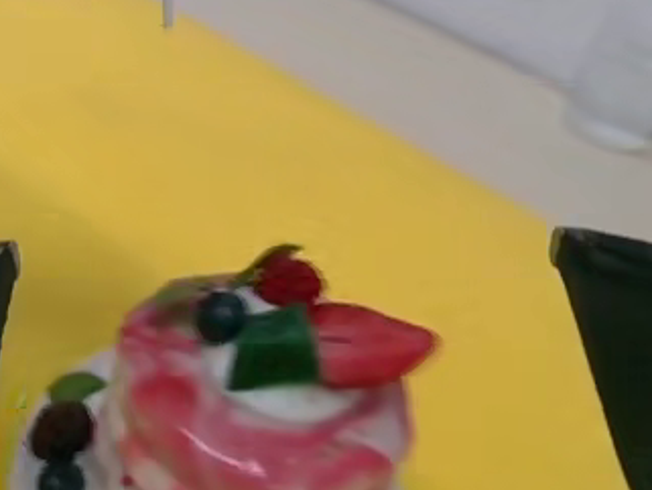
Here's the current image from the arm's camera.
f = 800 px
Camera-wise, the spot at column 374, row 419 or the spot at column 630, row 338, which is closer? Answer in JSON. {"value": "spot at column 630, row 338"}
how far is the spot at column 252, row 360 from the spot at column 200, row 472 in real life
In inches, please. Answer in JSON. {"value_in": 1.1}
Report the depth value at the spot at column 252, row 360. In inches, please. Answer in JSON. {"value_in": 7.8}
I need the actual distance from the spot at column 630, row 338 to the spot at column 374, row 419, not the on-screen one. In inches, please. Answer in JSON. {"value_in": 5.0}
